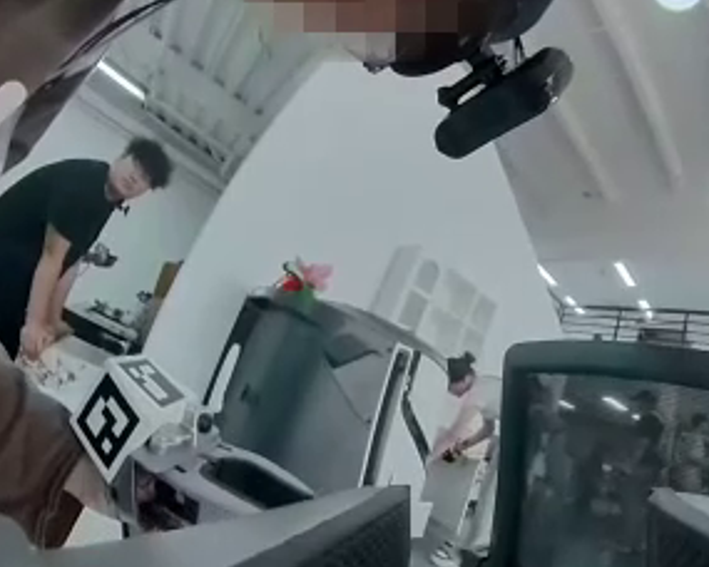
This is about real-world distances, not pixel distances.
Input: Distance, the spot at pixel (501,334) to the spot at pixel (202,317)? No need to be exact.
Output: Approx. 2.7 m.
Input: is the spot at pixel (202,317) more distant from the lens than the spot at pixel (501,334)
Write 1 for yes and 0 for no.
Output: 0
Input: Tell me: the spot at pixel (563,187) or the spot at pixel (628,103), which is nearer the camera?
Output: The spot at pixel (628,103).
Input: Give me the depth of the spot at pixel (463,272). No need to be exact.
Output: Approx. 3.1 m.
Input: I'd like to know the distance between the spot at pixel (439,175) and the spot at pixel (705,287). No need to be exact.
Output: Approx. 5.5 m.
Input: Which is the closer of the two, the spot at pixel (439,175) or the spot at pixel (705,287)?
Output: The spot at pixel (439,175).
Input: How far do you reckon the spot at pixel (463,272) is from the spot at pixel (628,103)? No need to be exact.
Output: Approx. 4.4 m.
